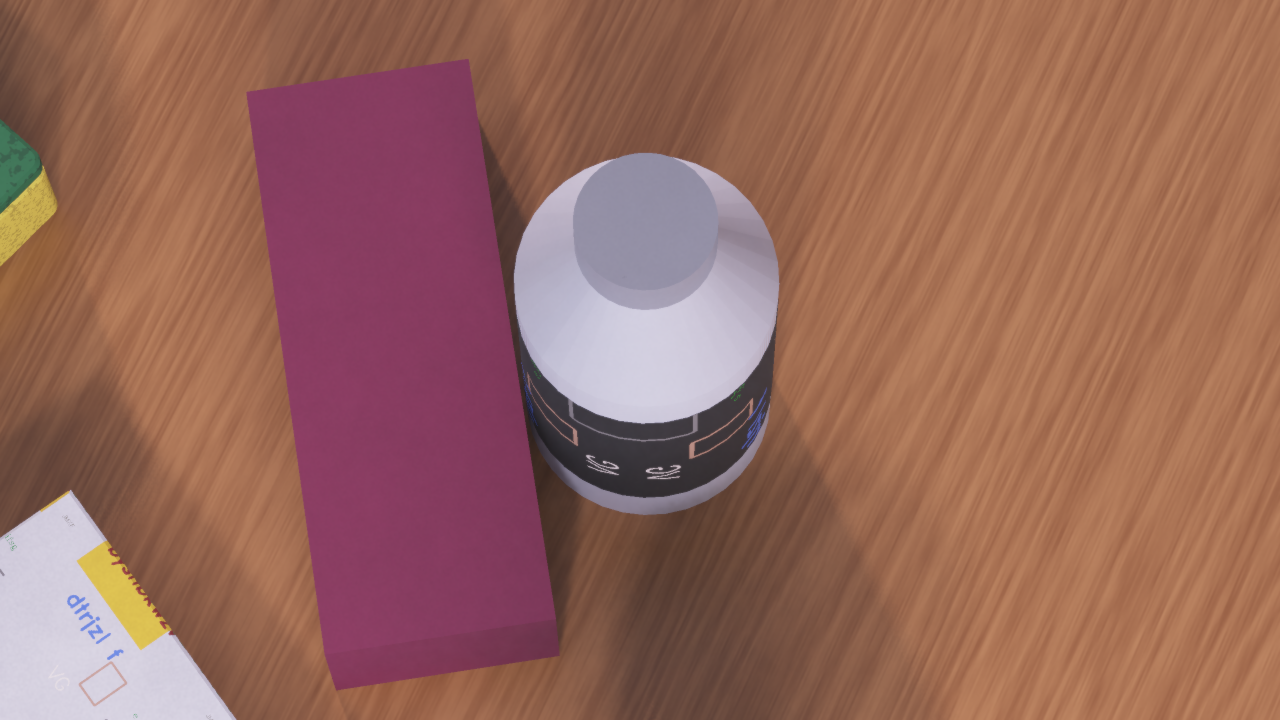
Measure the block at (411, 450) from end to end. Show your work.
True size ≈ 13.9 cm
Edge pixels: (356, 75), (445, 673)
Apparent size = sqrt((445 - 356)^2 + (673 - 75)^2) = 605 px
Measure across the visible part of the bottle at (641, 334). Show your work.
True size ≈ 5.5 cm
Edge pixels: (518, 334), (775, 334)
Apparent size = 775 - 518 = 257 px
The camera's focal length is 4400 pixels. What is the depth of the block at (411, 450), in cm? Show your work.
Depth = focal length * true size / apparent size = 4400 * 13.9 / 605 = 101.1 cm
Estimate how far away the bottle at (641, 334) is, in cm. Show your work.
Depth = focal length * true size / apparent size = 4400 * 5.5 / 257 = 94.2 cm
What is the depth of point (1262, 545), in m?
1.014
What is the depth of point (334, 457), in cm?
98.5
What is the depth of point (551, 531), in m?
1.016
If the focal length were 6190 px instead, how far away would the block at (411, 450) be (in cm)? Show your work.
Depth = focal length * true size / apparent size = 6190 * 13.9 / 605 = 142.2 cm
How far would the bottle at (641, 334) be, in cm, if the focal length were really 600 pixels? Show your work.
Depth = focal length * true size / apparent size = 600 * 5.5 / 257 = 12.8 cm
